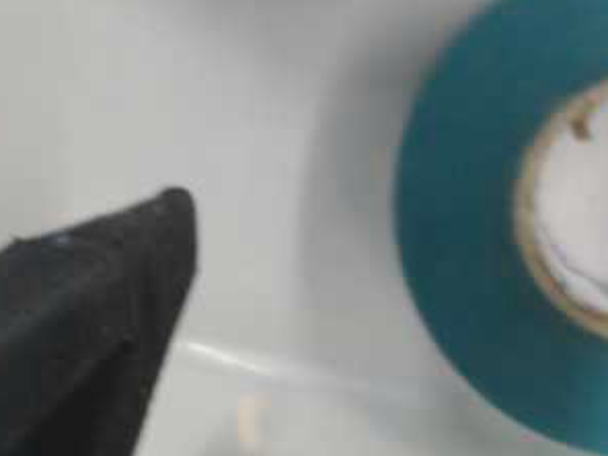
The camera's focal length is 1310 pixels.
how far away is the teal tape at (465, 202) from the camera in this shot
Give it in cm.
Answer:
It's roughly 17.6 centimetres from the lens.
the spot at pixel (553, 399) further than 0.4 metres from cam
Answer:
No.
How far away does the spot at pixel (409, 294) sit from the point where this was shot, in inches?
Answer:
7.9 inches or so.
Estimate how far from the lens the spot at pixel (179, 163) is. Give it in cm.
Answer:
Roughly 20.3 centimetres from the viewpoint.
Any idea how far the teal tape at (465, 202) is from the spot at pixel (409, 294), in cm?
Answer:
Around 2.8 centimetres.
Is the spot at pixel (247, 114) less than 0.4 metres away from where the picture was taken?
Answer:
Yes.
